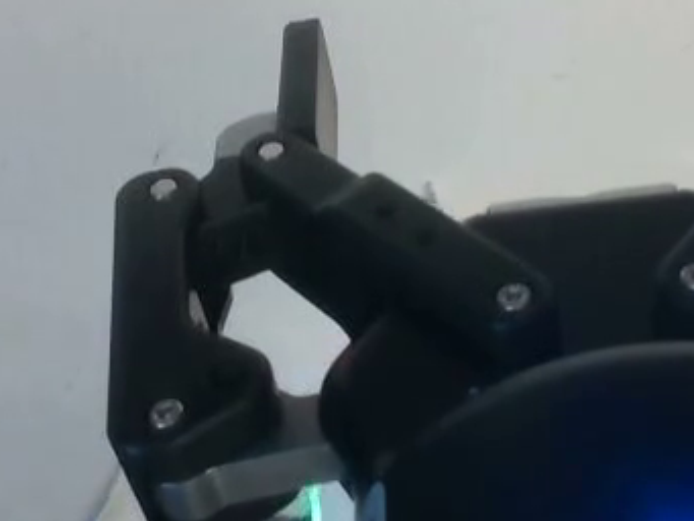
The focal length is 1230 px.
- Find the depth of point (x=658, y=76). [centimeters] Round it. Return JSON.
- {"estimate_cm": 68}
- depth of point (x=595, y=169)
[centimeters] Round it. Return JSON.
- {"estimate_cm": 73}
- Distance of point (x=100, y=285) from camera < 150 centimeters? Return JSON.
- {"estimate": true}
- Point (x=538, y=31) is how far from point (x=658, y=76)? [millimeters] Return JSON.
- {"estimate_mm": 79}
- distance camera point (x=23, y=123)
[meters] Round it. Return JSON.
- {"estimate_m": 0.68}
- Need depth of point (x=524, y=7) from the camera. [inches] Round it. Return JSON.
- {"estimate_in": 25}
